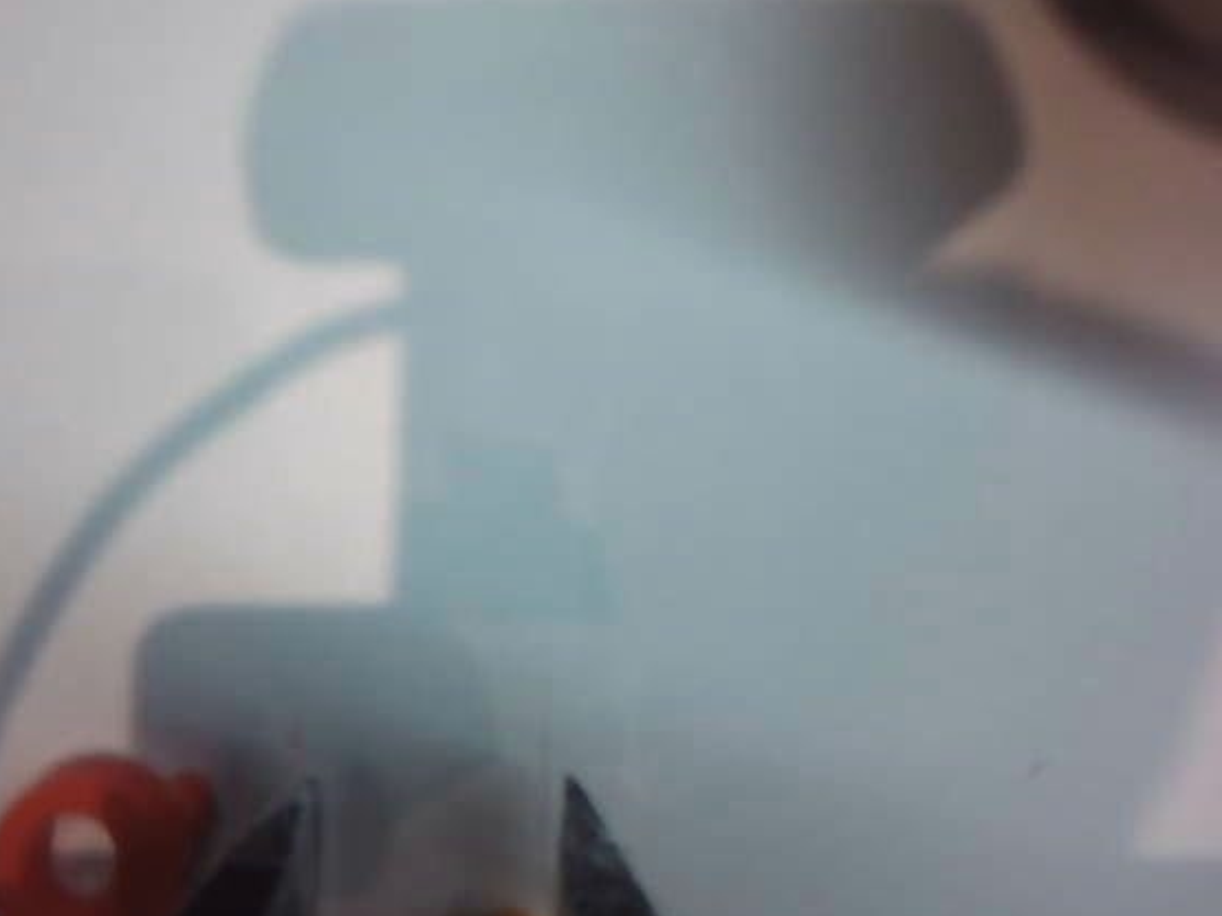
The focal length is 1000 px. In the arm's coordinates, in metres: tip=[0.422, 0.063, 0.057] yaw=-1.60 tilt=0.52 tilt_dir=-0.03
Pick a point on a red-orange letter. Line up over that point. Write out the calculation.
Red-orange letter: at (84, 855)
Going straight down, the gripper lands at: (453, 731)
Gap right in the image ≈ -0.042 m
Gap up in the image ≈ -0.015 m
Image right, in the arm's axes = (cos(yaw), sin(yaw)) = (cos(-1.60), sin(-1.60)) = (-0.029, -1.000)
Image up, in the arm's axes = (-sin(yaw), cos(yaw)) = (1.000, -0.029)
Move = gap right × image right + gap up × image up = -0.042 × (-0.029, -1.000) + (-0.015) × (1.000, -0.029) = (-0.014, 0.042) m
New position = tip + move = (0.422, 0.063) + (-0.014, 0.042) = (0.408, 0.105) m
Distance to move = √((-0.014)² + 0.042²) = 0.044 m
Lined up before moving (within 0.02 m)? 0.044 ≥ 0.02, so no
